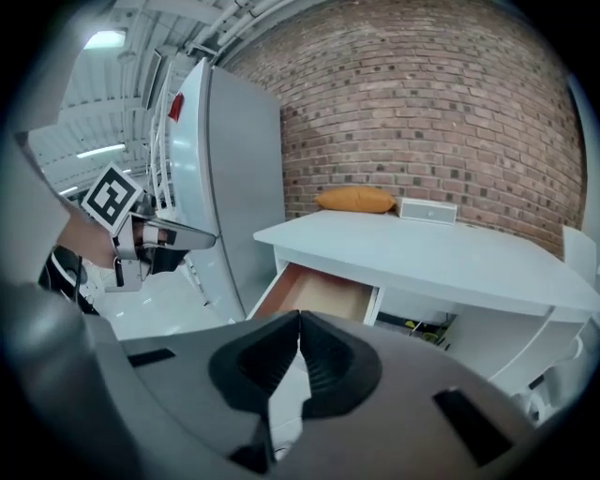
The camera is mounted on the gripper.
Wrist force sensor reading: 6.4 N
If I drew a straight line from the grey fridge at pixel [226, 187] to the white box at pixel [427, 212], how long would it be, in cm? A rough figure will do. Answer in a sentence. distance from the grey fridge at pixel [226, 187] to the white box at pixel [427, 212] is roughly 88 centimetres
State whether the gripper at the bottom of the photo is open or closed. The gripper is closed, with its fingertips together.
Tell me how far into the scene the point at [420, 162] sits, measured from the camera. In cm, please. A rough figure will do. Answer in a sentence. The point at [420, 162] appears at a camera distance of 53 centimetres.
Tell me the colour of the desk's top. The desk's top is white.
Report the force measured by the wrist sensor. 6.4 N
From this vantage point, how far off is the white box at pixel [427, 212], in cm? A rough figure will do. Answer in a sentence. From the viewpoint of this photo, the white box at pixel [427, 212] is 47 centimetres away.
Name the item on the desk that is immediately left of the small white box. A cushion
